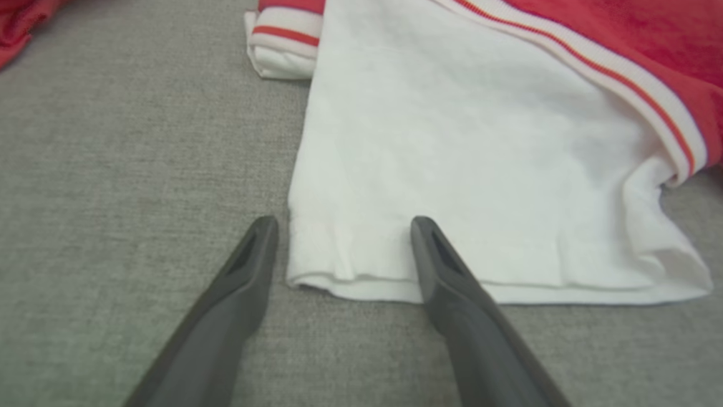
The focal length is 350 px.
| point (197, 295) depth (from camera) (millimetres) | 88 |
| point (199, 202) camera distance (millimetres) | 104 |
| further back: point (259, 135) or point (104, 347) | point (259, 135) |
| line length point (199, 202) to point (366, 406) (millimetres) | 73 |
